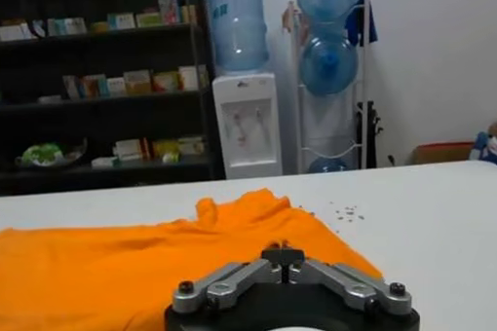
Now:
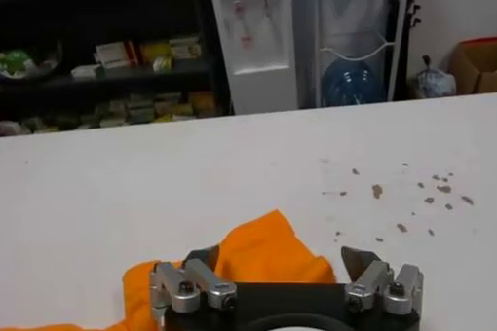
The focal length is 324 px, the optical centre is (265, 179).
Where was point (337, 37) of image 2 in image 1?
[316, 140]
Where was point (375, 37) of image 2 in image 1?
[348, 140]
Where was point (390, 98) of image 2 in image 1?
hidden
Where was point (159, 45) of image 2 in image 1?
[169, 142]
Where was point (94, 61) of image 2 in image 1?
[112, 154]
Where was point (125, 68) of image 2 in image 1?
[138, 160]
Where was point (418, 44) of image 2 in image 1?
[383, 146]
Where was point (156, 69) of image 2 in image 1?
[165, 161]
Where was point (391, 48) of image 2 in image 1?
[360, 148]
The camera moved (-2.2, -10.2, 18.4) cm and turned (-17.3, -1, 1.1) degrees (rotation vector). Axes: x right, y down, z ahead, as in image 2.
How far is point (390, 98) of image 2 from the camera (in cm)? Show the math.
In image 1: hidden, so can't triangulate
Depth ≈ 150.1 cm
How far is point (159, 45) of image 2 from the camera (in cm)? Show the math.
In image 1: (169, 142)
Lens distortion: small
With the camera's turn undone = (169, 142) rotated by (17.3, 1, -1.1) degrees = (166, 39)
Parallax in x = 166 - 159 = 7 px, too small to triangulate
Depth ≈ 157.9 cm
